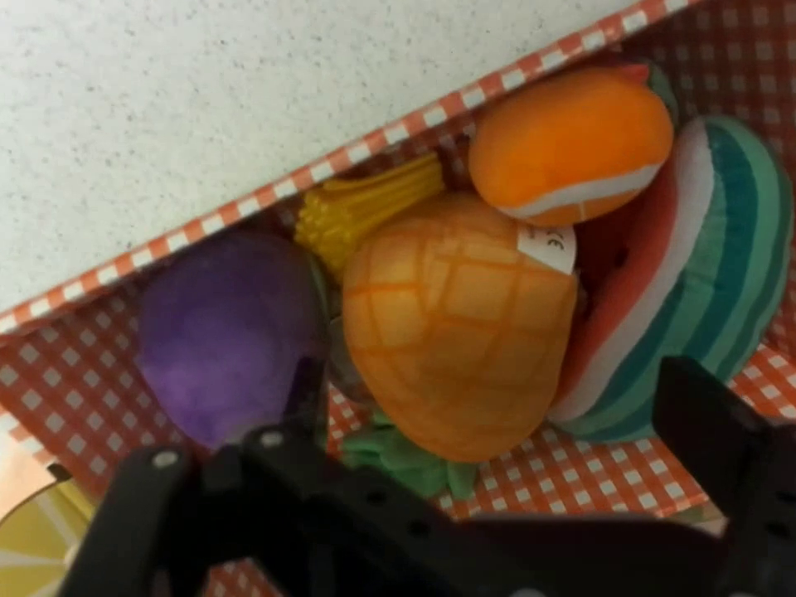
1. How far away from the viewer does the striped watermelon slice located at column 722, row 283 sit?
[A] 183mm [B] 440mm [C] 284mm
A
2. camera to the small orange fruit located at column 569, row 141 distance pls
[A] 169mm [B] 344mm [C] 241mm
A
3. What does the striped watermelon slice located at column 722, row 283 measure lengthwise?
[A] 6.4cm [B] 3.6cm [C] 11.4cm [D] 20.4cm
C
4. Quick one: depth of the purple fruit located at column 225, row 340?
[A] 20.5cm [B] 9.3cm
A
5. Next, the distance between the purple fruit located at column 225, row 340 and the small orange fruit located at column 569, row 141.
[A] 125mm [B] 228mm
A
